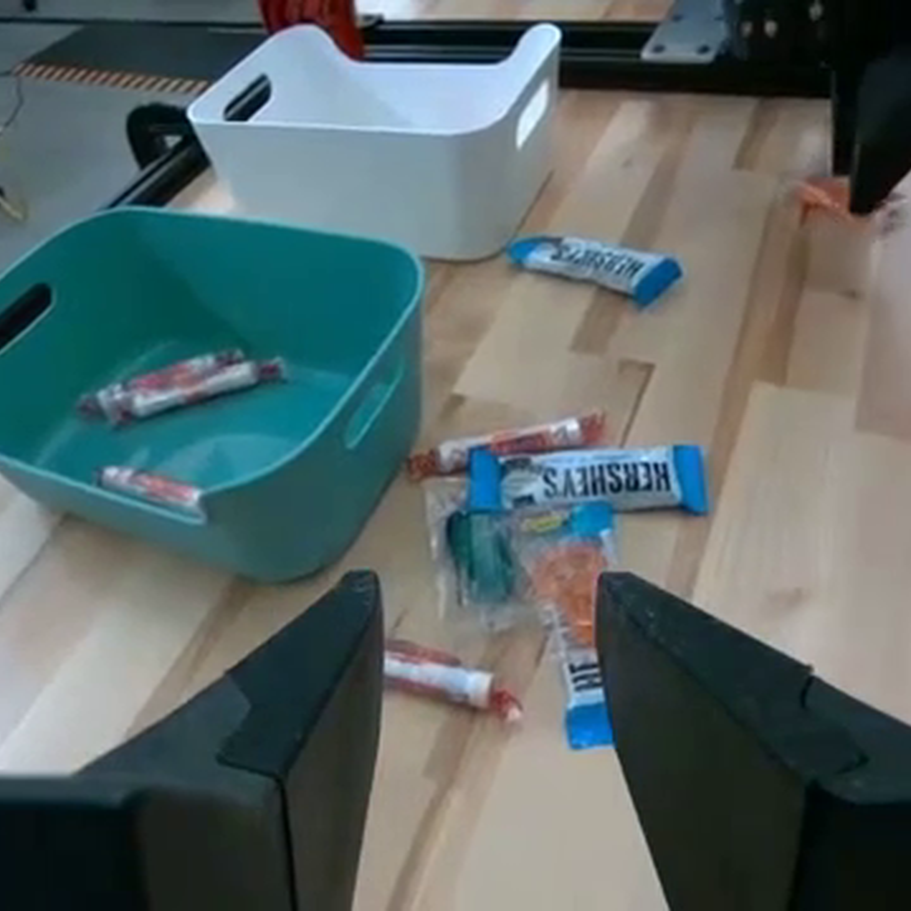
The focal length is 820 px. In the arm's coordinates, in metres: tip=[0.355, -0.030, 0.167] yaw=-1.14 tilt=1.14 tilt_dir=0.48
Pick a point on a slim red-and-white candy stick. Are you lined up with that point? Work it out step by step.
Slim red-and-white candy stick: pixel (423, 671)
Where the gripper would land, going straight down: below the picture
Gap right in the picture ~ -0.026 m
Gap up in the picture ~ 0.087 m
Picture right, in the arm's axes = (cos(yaw), sin(yaw)) = (cos(-1.14), sin(-1.14)) = (0.418, -0.909)
Picture up, in the arm's axes = (-sin(yaw), cos(yaw)) = (0.909, 0.418)
Move = gap right * picture right + gap up * picture up = -0.026 * (0.418, -0.909) + 0.087 * (0.909, 0.418) = (0.068, 0.060) m
Target = tip + move = (0.355, -0.030) + (0.068, 0.060) = (0.423, 0.030) m
Length of the move = sqrt(0.068**2 + 0.060**2) = 0.091 m
Lined up (within 0.02 m)? 0.091 >= 0.02, so no
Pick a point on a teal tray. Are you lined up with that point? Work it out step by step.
Teal tray: pixel (160, 287)
Where the gripper would land, going straight down: below the picture
Gap right in the picture ~ -0.158 m
Gap up in the picture ~ 0.300 m
Picture right, in the arm's axes = (cos(yaw), sin(yaw)) = (cos(-1.14), sin(-1.14)) = (0.418, -0.909)
Picture up, in the arm's axes = (-sin(yaw), cos(yaw)) = (0.909, 0.418)
Move = gap right * picture right + gap up * picture up = -0.158 * (0.418, -0.909) + 0.300 * (0.909, 0.418) = (0.207, 0.269) m
Target = tip + move = (0.355, -0.030) + (0.207, 0.269) = (0.562, 0.239) m
Length of the move = sqrt(0.207**2 + 0.269**2) = 0.339 m
Lined up (within 0.02 m)? 0.339 >= 0.02, so no
